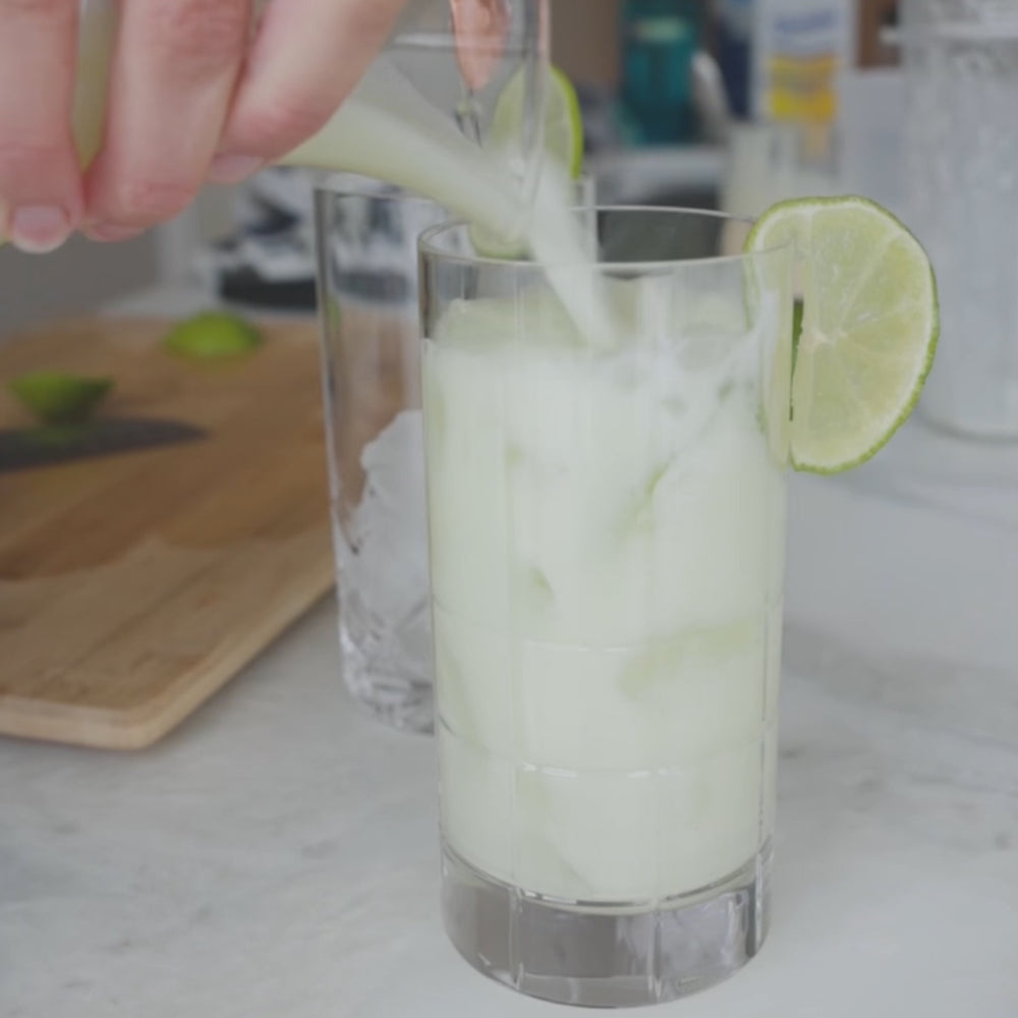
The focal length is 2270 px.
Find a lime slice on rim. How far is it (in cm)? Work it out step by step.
Position in the image: (854, 326)
Edges: (848, 198), (858, 464)
Size in the image = sqrt((858 - 848)**2 + (464 - 198)**2) = 266 px
Actual size ~ 5.6 cm
Depth = focal length * actual size / size in the image = 2270 * 5.6 / 266 = 47.8 cm
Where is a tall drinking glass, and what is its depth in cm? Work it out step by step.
Position in the image: (605, 600)
Edges: (605, 1003), (611, 209)
Size in the image = sqrt((611 - 605)**2 + (1003 - 209)**2) = 794 px
Actual size ~ 15.8 cm
Depth = focal length * actual size / size in the image = 2270 * 15.8 / 794 = 45.2 cm
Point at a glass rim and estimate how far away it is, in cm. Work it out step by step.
Position in the image: (601, 266)
Edges: (417, 247), (790, 241)
Size in the image = sqrt((790 - 417)**2 + (247 - 241)**2) = 373 px
Actual size ~ 7.4 cm
Depth = focal length * actual size / size in the image = 2270 * 7.4 / 373 = 45.0 cm
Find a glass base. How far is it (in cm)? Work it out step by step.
Position in the image: (607, 937)
Edges: (448, 934), (766, 937)
Size in the image = sqrt((766 - 448)**2 + (937 - 934)**2) = 318 px
Actual size ~ 6.5 cm
Depth = focal length * actual size / size in the image = 2270 * 6.5 / 318 = 46.4 cm
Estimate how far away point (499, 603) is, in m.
0.452
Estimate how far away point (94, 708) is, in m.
0.552
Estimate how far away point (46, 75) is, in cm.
38.0
